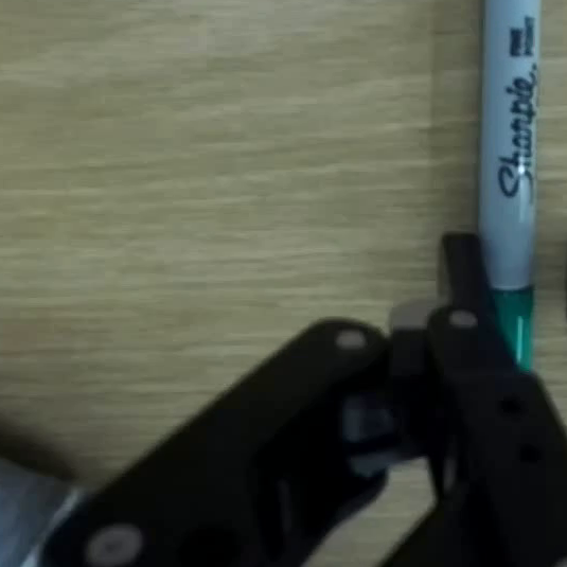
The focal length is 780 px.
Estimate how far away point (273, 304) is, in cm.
18.1
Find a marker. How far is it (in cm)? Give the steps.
Location: (512, 82)
Opposite edges: (481, 111), (538, 112)
Apparent size = √((538 − 481)² + (112 − 111)²) = 57 px
True size ≈ 1.2 cm
Depth = focal length × true size ÷ apparent size = 780 × 1.2 ÷ 57 = 16.4 cm
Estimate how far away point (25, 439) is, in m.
0.19
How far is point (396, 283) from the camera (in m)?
0.18
